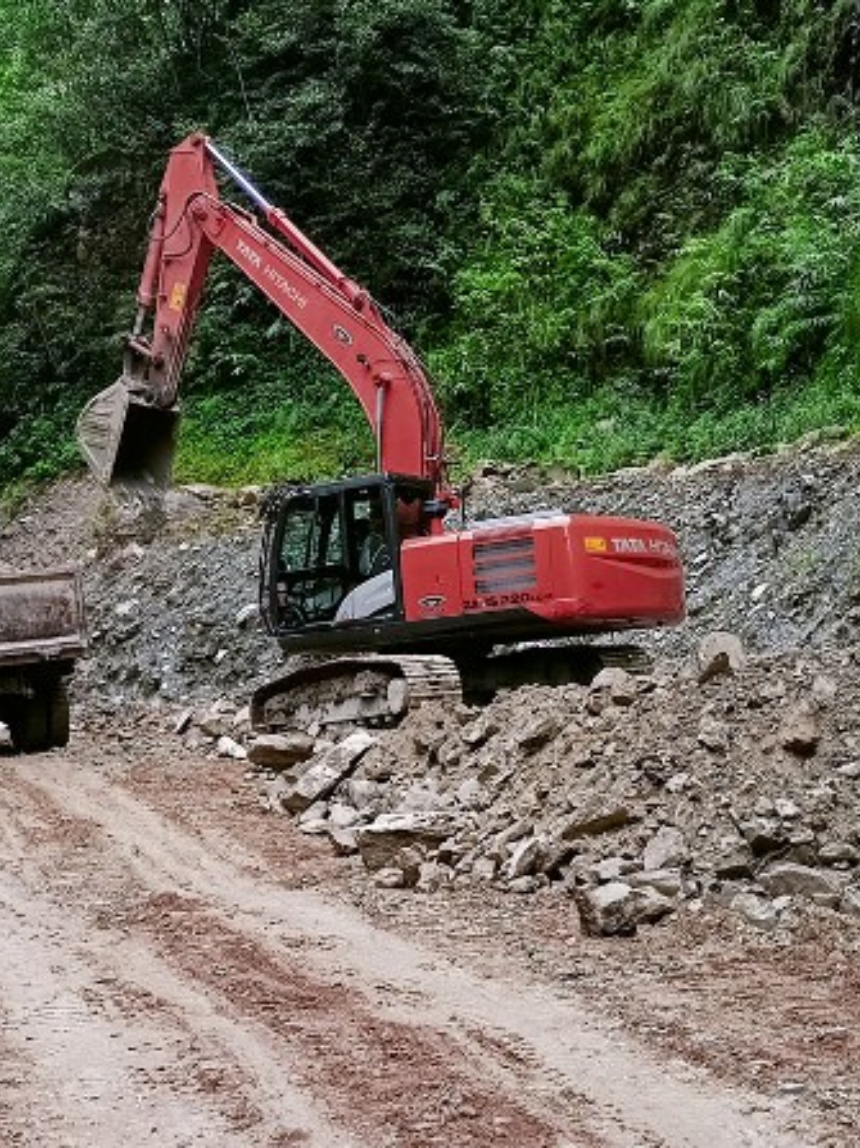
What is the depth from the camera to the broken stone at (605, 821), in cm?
811.7
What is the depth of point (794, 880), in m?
7.21
